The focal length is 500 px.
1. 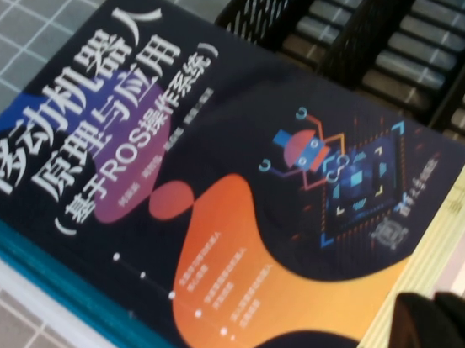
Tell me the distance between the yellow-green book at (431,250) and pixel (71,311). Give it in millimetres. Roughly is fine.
199

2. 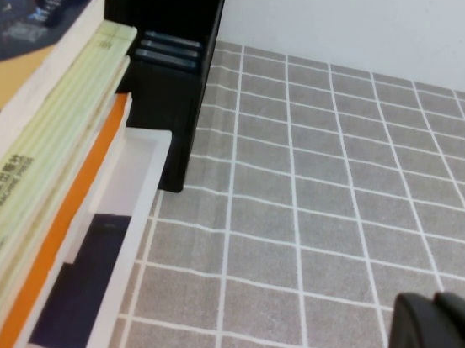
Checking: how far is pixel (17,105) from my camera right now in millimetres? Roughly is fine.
179

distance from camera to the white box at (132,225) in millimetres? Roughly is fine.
264

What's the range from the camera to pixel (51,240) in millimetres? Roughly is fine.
206

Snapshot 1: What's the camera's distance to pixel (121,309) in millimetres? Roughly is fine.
262

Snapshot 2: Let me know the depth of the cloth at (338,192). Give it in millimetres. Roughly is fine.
405

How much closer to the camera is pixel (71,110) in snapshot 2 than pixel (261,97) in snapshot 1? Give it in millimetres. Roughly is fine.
101

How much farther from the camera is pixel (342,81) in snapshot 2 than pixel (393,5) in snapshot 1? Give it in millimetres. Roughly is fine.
91

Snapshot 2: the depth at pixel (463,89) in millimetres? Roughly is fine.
606

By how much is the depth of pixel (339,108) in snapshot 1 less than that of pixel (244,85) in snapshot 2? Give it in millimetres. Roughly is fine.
216

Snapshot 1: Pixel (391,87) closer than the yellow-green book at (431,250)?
no

